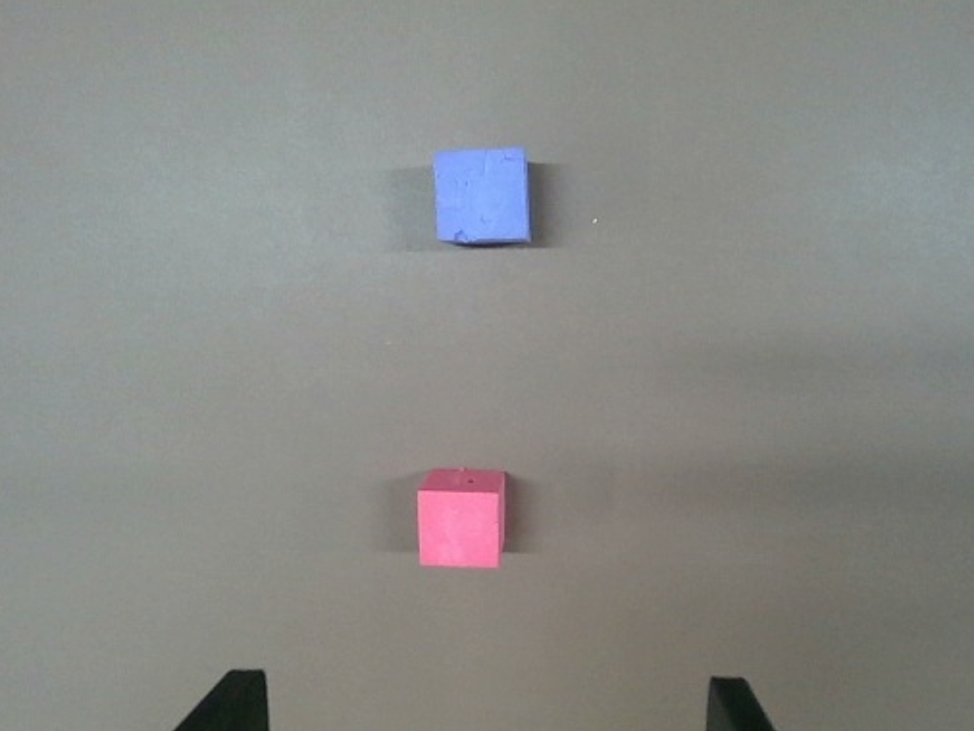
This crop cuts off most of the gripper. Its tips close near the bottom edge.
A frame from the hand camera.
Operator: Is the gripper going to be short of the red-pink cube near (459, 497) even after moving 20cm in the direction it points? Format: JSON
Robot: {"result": true}
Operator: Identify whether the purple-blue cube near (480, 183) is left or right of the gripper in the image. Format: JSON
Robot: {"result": "left"}
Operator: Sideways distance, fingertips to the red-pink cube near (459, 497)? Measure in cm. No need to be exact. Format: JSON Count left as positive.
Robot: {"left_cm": 5}
